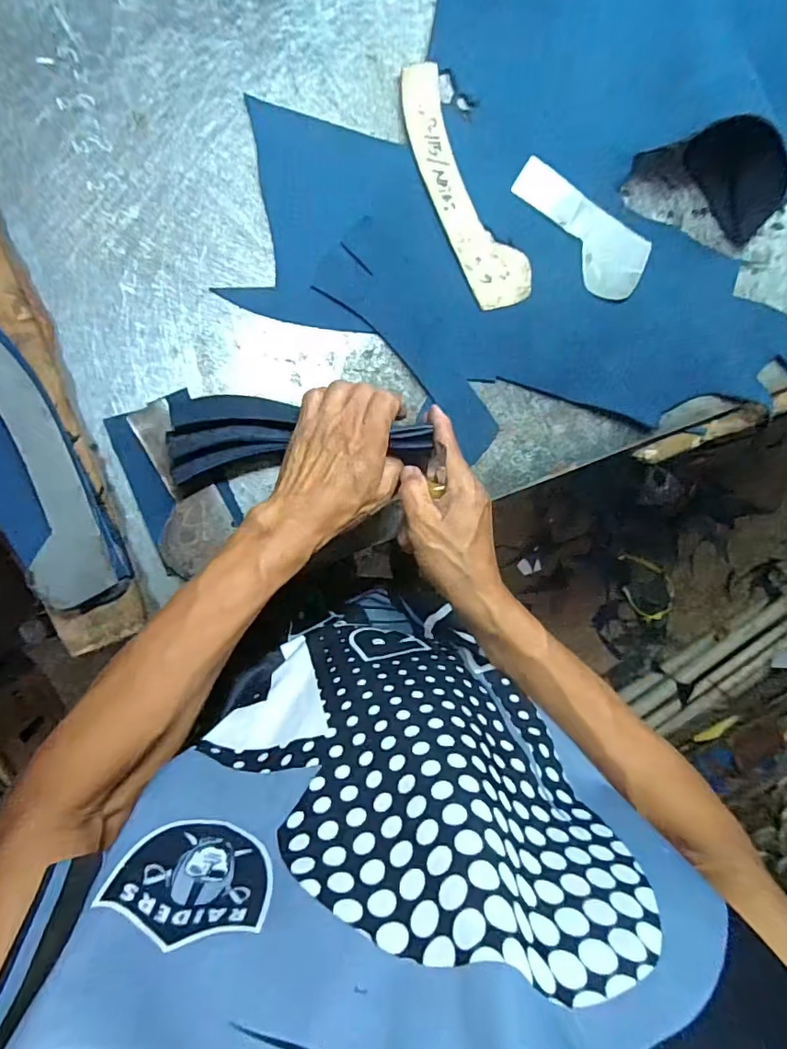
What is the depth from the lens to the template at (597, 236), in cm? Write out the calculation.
Edge pixels: (511, 186), (639, 284)
Physical span across the view: about 14.4 cm
Apparent span = sqrt((639 - 511)^2 + (284 - 186)^2) = 161 px
Focal length: about 530 px
Distance = focal length * physical span / apparent span = 530 * 14.4 / 161 = 47.4 cm
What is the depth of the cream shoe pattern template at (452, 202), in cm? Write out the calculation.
Edge pixels: (405, 67), (514, 305)
Physical span across the view: about 22.9 cm
Apparent span = sqrt((514 - 405)^2 + (305 - 67)^2) = 262 px
Distance = focal length * physical span / apparent span = 530 * 22.9 / 262 = 46.3 cm
